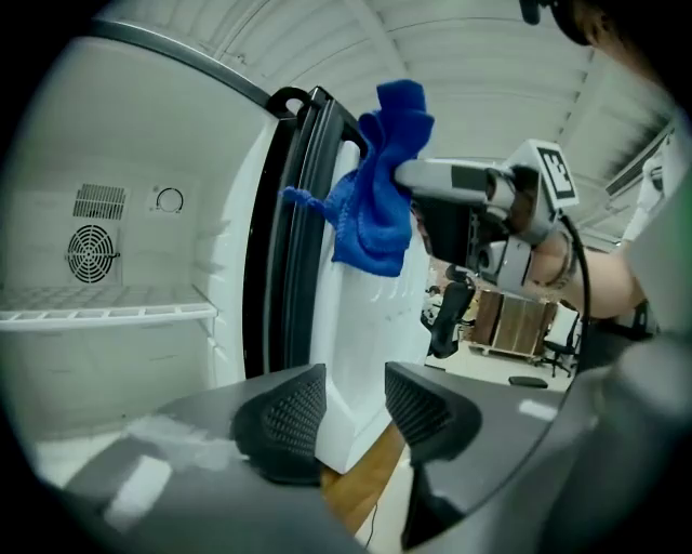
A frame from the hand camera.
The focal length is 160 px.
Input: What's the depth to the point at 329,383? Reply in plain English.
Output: Looks like 14.1 cm.
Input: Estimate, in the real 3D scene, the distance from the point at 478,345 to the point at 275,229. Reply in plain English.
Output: Roughly 348.9 cm.
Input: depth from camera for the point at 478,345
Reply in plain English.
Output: About 241.1 cm from the camera.
